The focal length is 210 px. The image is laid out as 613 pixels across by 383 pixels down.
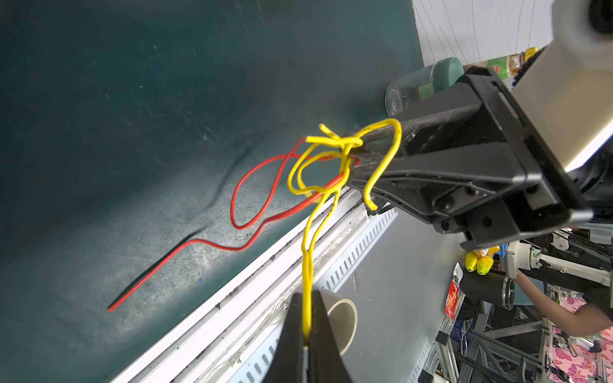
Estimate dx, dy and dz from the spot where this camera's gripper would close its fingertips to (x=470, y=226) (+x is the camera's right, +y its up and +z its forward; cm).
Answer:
(11.2, 2.5, 4.7)

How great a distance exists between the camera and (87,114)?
0.559ft

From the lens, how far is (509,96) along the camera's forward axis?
13.7 centimetres

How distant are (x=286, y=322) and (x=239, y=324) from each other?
0.214m

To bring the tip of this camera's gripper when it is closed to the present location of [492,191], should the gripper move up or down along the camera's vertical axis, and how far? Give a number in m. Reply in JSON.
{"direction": "up", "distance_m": 0.047}

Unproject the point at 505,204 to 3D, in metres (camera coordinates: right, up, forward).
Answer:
(0.118, -0.011, 0.124)

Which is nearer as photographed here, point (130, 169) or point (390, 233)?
point (130, 169)

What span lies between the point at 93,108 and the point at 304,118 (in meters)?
0.217

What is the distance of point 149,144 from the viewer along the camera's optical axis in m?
0.196

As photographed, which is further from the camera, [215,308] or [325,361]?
[215,308]

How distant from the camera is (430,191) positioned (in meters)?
0.138

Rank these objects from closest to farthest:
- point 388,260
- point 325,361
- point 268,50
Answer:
point 325,361, point 268,50, point 388,260

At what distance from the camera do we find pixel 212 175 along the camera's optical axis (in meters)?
0.229

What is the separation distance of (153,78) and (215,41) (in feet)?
0.245

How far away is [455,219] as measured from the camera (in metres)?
0.139

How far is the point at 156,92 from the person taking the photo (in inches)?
7.80

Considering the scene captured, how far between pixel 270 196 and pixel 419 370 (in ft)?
1.902

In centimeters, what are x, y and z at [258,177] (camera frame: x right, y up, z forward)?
(-5.3, 0.8, 26.1)

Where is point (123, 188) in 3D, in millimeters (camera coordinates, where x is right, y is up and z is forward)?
(-154, -4, 184)

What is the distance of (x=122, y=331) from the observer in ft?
0.610

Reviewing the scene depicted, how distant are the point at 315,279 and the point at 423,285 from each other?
364mm

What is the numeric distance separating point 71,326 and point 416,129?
0.285 meters

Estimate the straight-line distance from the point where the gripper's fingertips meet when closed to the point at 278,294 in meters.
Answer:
0.205

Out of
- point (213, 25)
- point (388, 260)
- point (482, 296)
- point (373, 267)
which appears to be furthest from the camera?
point (482, 296)

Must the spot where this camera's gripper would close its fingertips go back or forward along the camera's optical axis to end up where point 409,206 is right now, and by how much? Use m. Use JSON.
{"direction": "forward", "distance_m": 0.049}

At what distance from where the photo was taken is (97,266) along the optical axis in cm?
17.5

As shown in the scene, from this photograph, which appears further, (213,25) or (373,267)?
(373,267)
